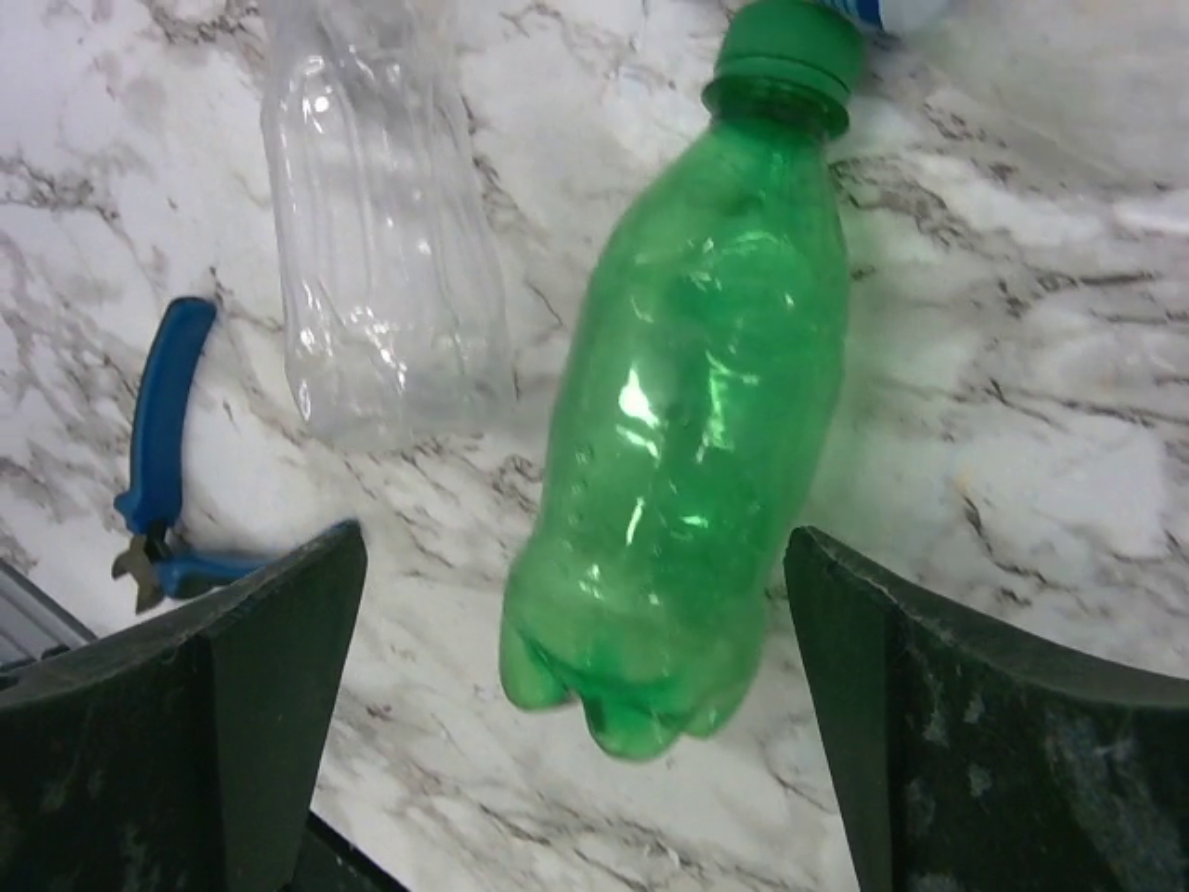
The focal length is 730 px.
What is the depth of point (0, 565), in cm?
42.4
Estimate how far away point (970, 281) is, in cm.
16.2
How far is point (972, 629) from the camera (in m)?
0.090
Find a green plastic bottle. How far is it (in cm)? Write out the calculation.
Pixel: (703, 372)
Endpoints: (575, 341), (831, 412)
Apparent span = sqrt((831 - 575)^2 + (412 - 341)^2) = 266 px
Real span ≈ 5.6 cm
Depth = focal length * real span / apparent span = 730 * 5.6 / 266 = 15.4 cm
